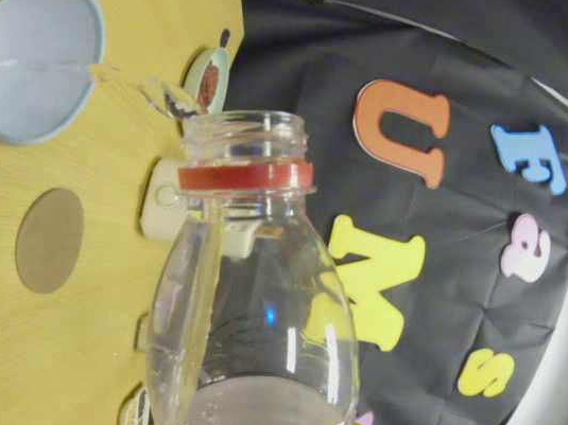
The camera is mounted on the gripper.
Q1. What is the depth value of the round brown coaster located at (49,240)? Reply in plain English.
A1. Roughly 272 mm from the viewpoint.

Q2. What is the depth value of the surface at (348,118)? Reply in plain English.
A2. Roughly 894 mm from the viewpoint.

Q3. What is the depth value of the surface at (373,51)? Reply in plain English.
A3. Roughly 920 mm from the viewpoint.

Q4. What is the depth value of the surface at (272,343)? Reply in plain English.
A4. Roughly 74 mm from the viewpoint.

Q5. What is the depth value of the surface at (150,145)? Reply in plain English.
A5. Roughly 478 mm from the viewpoint.

